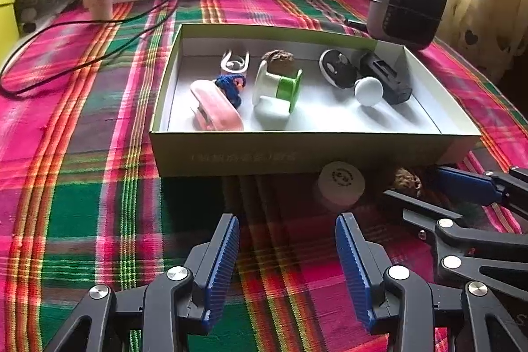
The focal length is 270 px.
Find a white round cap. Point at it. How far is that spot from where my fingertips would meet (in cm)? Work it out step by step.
Where the fingertips would meet: pixel (286, 222), depth ≈ 13.1 cm
White round cap: pixel (341, 183), depth ≈ 14.9 cm
Forward = object depth − fingertip depth = 14.9 − 13.1 = 1.8 cm
Right of the fingertips ≈ 3.0 cm
Down from the fingertips ≈ -1.7 cm
Straight-line distance = √(forward² + right² + down²) = √(1.8² + 3.0² + (-1.7)²) = 3.9 cm
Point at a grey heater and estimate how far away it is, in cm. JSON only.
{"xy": [409, 9], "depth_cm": 31.8}
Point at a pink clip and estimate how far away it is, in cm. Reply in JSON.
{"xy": [216, 111], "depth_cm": 15.8}
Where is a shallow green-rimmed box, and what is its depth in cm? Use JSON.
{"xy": [309, 151], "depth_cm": 15.4}
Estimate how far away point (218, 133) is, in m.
0.130
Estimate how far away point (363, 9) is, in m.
0.491
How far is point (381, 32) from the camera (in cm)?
34.7
